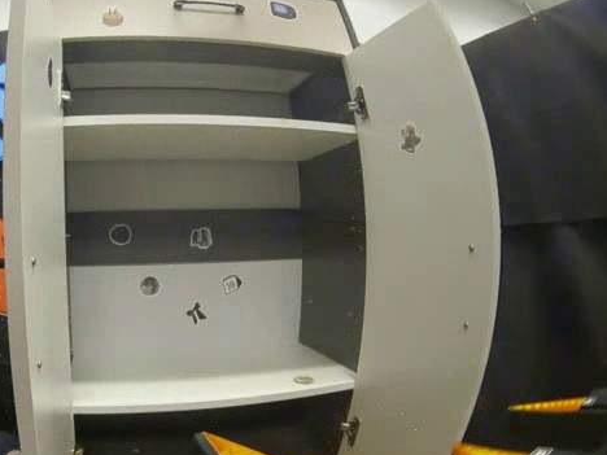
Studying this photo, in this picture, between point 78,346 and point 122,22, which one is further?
point 78,346

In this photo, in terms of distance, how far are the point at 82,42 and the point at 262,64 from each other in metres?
0.315

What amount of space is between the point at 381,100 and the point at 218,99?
36.5 cm

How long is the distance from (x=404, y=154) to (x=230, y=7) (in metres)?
0.374

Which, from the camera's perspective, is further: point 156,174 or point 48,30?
point 156,174

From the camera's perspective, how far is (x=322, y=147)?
730 millimetres

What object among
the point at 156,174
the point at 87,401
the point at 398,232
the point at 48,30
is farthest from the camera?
the point at 156,174

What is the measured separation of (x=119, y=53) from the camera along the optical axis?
563mm

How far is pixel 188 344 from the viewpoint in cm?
73.2

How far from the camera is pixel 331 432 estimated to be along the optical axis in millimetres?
653

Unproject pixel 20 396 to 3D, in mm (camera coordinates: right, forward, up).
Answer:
(-181, 210, -134)

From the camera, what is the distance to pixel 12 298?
21.4 cm

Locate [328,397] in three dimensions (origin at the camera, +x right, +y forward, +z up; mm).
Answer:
(70, 688, -326)

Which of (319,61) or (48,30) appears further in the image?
(319,61)

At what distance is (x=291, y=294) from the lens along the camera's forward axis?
0.842 meters

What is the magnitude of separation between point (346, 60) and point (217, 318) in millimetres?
580

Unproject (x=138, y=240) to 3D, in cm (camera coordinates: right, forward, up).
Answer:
(-29.7, 70.3, -2.6)

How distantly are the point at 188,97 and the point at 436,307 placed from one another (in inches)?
24.33

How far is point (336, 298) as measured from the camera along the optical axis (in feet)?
2.410

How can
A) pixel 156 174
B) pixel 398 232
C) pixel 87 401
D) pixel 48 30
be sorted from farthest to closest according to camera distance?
pixel 156 174 → pixel 398 232 → pixel 87 401 → pixel 48 30

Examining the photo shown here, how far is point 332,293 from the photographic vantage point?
750 mm

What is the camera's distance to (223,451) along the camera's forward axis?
0.132 meters

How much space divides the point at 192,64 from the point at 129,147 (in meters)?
0.206
